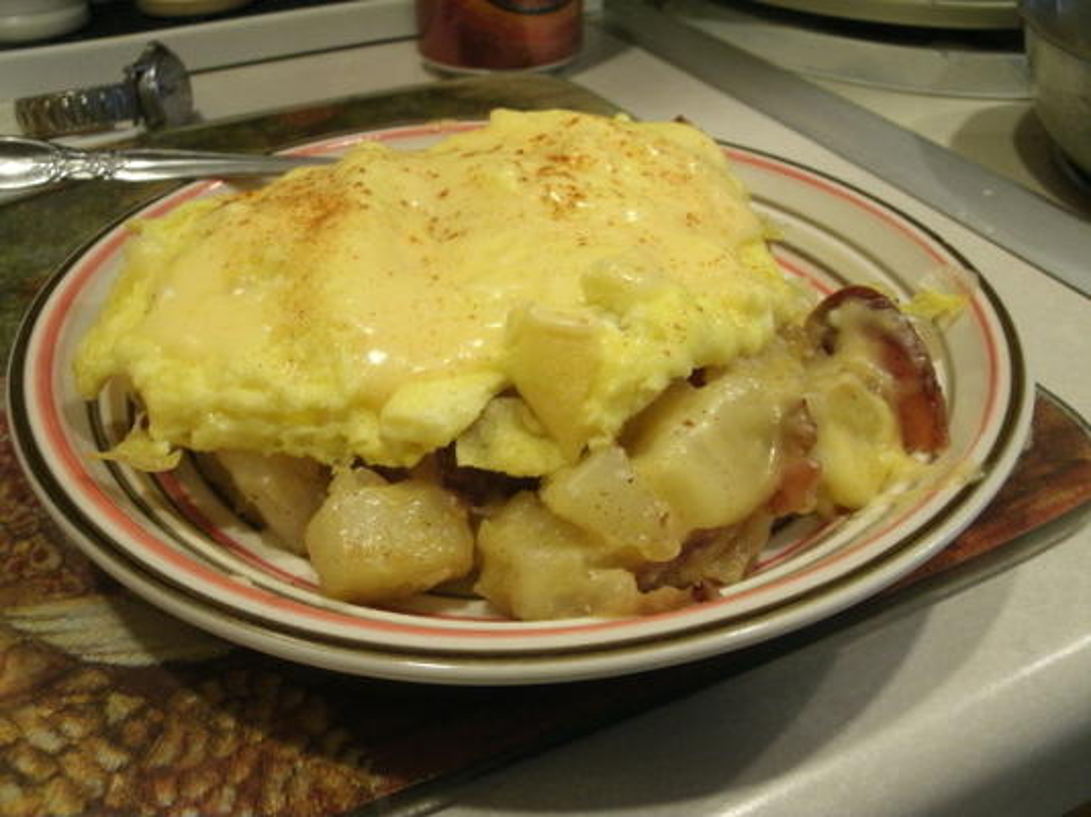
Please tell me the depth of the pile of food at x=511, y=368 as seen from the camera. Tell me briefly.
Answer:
About 37.8 cm.
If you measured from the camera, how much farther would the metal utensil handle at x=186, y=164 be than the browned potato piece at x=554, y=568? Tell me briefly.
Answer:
Something like 17.8 cm.
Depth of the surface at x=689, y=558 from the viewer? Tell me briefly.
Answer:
37.4 cm, roughly.
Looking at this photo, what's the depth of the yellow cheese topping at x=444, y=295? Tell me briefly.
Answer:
It's roughly 38.8 cm from the lens.
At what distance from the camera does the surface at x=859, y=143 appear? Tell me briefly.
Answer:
The surface at x=859, y=143 sits about 66.8 cm away.
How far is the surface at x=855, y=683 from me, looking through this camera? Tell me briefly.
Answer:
37.5 cm from the camera.
